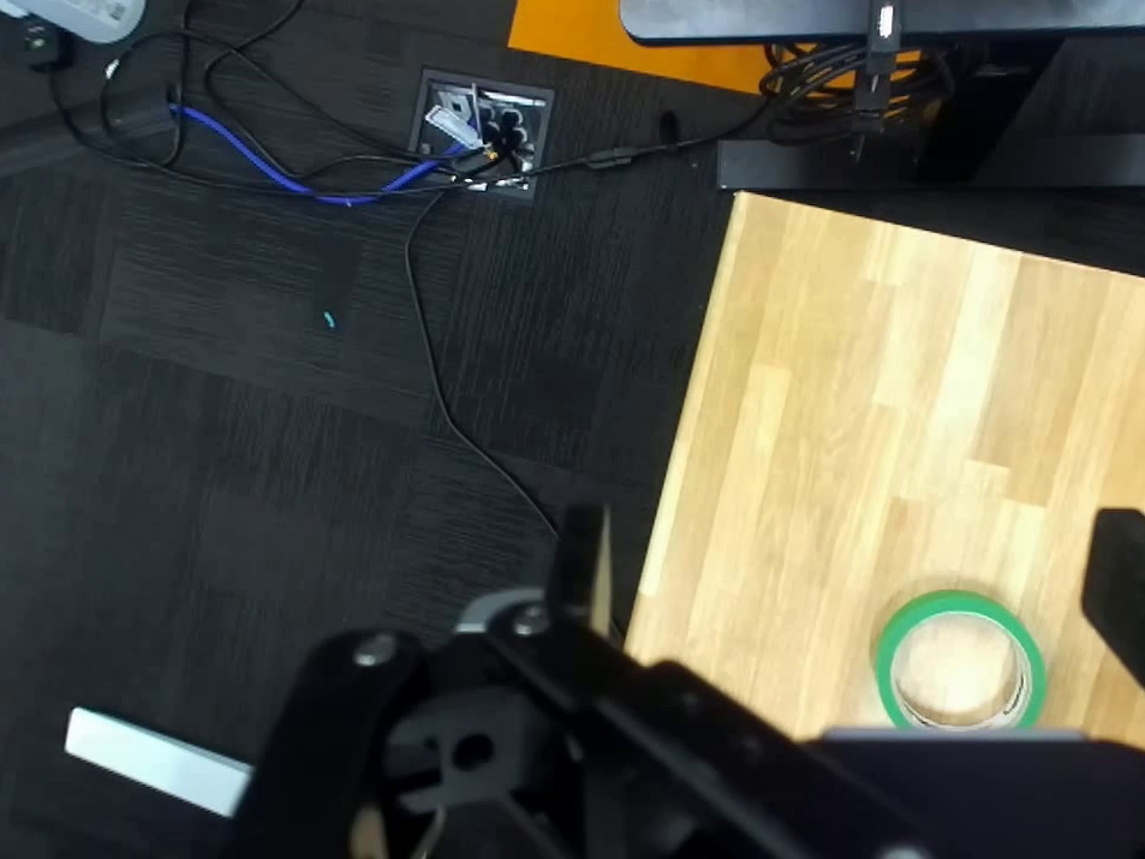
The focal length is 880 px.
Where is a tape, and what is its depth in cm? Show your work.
Pixel: (936, 604)
Opposite edges: (876, 661), (1043, 661)
Size in the image = 1043 - 876 = 167 px
Real size: about 10.0 cm
Distance from the camera = focal length * real size / size in the image = 880 * 10.0 / 167 = 52.7 cm
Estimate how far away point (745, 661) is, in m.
0.59
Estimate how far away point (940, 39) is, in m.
0.56
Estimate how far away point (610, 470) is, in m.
1.38
